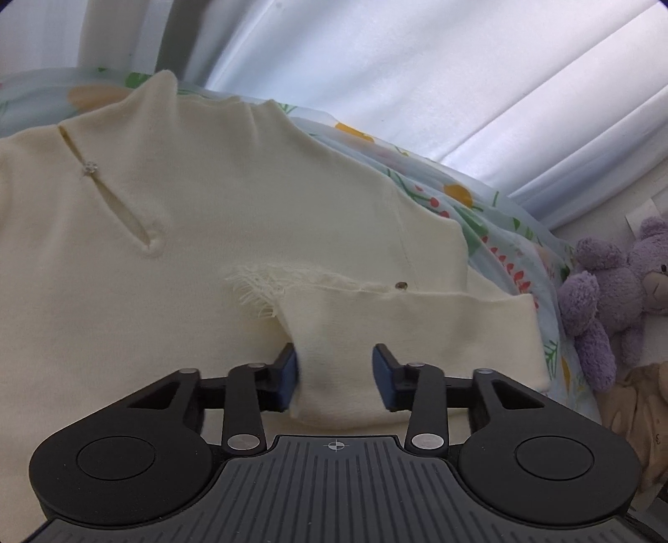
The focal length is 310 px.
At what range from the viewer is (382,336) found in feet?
0.590

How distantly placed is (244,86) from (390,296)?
256 mm

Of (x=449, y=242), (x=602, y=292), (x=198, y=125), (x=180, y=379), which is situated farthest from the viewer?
(x=602, y=292)

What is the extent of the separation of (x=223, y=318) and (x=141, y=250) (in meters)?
0.057

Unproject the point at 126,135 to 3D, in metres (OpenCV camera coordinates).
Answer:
(-0.133, -0.090, 0.152)

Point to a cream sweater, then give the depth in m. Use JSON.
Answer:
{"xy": [175, 267], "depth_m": 0.148}

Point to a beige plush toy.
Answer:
(643,413)

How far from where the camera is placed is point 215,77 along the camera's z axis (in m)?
0.248

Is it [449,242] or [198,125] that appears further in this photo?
[449,242]

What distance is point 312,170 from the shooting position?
0.762ft

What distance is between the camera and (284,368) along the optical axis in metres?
0.106

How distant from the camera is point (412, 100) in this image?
0.332m

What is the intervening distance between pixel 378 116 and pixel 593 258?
0.449 meters

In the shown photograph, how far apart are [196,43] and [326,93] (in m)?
0.156

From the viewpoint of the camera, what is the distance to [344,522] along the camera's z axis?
0.040 metres

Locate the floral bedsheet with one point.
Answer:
(493,217)

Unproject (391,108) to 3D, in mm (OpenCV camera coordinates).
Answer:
(69, -208, 343)

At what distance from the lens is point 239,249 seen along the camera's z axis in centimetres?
17.3

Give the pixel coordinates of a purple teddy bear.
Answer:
(613, 292)

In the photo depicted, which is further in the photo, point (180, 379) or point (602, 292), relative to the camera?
point (602, 292)

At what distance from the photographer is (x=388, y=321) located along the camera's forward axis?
18.6 centimetres
